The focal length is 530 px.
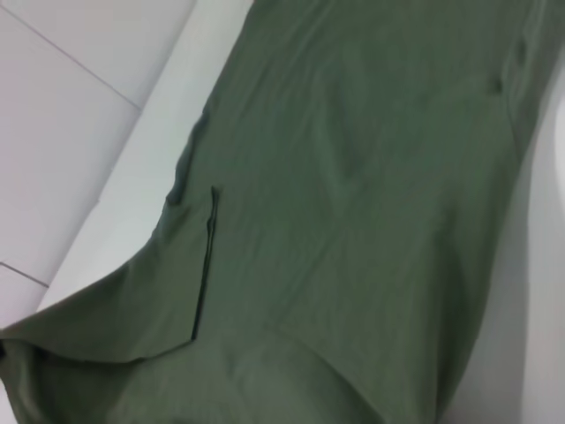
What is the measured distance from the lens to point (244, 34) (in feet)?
2.612

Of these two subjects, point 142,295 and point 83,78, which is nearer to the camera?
point 142,295

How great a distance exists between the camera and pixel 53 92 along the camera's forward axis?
969 mm

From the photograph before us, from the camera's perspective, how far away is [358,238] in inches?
13.87

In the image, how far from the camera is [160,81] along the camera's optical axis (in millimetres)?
1078

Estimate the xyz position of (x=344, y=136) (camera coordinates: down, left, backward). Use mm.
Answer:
(-62, -45, -425)

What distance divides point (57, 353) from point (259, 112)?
32.0 cm

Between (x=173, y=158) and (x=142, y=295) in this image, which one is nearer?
(x=142, y=295)

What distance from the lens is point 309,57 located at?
0.568 meters

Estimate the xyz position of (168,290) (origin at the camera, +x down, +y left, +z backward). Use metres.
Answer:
(0.073, 0.116, -0.519)

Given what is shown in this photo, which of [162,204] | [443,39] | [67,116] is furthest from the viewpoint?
[67,116]

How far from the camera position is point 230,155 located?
0.587 meters

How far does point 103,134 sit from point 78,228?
189mm

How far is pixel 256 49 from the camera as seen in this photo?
0.714 m

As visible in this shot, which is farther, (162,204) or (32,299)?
(32,299)

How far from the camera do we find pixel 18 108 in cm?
92.4

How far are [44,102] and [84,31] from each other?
171 mm

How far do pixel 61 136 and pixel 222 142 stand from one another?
473mm

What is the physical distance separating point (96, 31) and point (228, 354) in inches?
33.92

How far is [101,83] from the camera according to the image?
1039 millimetres

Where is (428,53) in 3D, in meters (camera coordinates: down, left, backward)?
(-0.120, -0.105, -0.402)

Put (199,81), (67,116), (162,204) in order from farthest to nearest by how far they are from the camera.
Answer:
(67,116) > (199,81) > (162,204)

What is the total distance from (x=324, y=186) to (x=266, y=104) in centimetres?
21.3
